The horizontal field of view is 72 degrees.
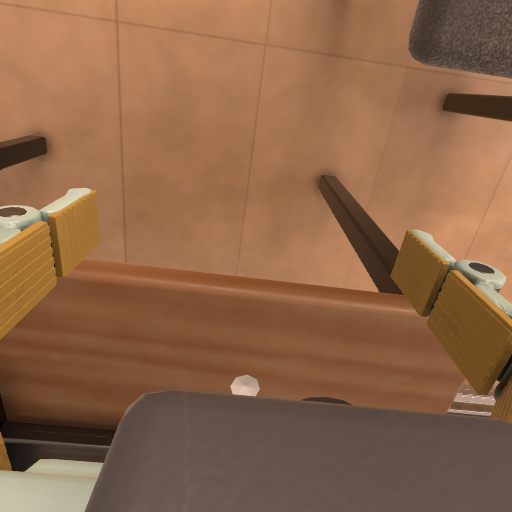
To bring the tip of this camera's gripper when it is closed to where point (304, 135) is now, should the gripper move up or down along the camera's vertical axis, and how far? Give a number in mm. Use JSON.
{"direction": "up", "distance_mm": 353}

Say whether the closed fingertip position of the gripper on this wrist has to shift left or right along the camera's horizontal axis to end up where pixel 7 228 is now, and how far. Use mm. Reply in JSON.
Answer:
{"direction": "left", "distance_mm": 99}

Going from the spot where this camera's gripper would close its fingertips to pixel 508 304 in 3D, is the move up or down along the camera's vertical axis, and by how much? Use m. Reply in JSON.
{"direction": "down", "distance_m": 0.032}

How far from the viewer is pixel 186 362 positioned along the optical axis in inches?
17.02

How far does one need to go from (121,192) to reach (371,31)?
0.870 meters

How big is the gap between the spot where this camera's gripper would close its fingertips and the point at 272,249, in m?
1.024

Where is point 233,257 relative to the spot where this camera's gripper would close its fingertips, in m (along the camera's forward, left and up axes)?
(1.036, 0.078, -0.018)

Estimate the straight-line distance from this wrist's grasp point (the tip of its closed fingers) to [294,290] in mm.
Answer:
210

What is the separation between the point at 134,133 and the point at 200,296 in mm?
840

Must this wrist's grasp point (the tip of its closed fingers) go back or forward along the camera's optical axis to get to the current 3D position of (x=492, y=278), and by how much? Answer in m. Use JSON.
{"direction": "back", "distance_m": 0.050}

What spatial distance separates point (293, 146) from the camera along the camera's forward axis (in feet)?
3.512

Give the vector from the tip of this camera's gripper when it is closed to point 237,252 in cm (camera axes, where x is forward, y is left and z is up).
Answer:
(102.7, 6.3, 0.0)

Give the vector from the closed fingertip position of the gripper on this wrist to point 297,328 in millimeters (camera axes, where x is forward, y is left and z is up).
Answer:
(204, -51, -97)

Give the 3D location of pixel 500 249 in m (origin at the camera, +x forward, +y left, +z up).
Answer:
(1.230, -0.863, 0.023)

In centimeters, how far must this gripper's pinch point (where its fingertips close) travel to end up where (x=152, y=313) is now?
23.9

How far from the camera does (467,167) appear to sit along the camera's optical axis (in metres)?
1.101

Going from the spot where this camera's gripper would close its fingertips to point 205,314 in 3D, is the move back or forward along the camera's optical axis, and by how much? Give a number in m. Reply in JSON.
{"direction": "forward", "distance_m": 0.195}

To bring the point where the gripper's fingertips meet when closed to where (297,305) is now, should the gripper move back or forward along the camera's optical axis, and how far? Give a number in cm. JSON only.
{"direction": "forward", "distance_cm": 19.0}

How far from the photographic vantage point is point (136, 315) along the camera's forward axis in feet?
1.313

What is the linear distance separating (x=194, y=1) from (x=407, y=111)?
662mm
